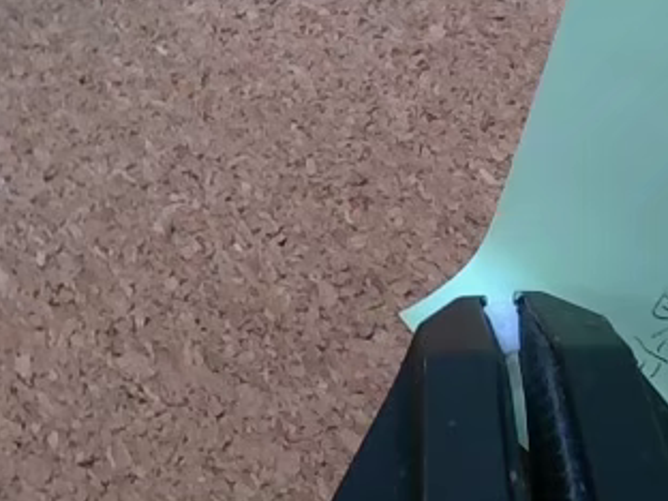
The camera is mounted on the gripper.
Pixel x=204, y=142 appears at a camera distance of 13 cm.
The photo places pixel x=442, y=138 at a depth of 13 cm.
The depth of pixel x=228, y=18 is 15 cm.
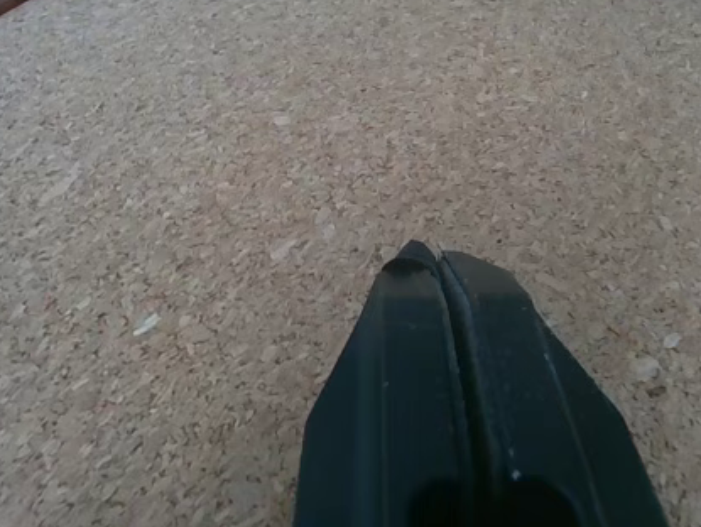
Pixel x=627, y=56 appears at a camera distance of 15 cm.
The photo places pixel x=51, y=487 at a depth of 10 cm.
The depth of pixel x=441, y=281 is 9 cm.
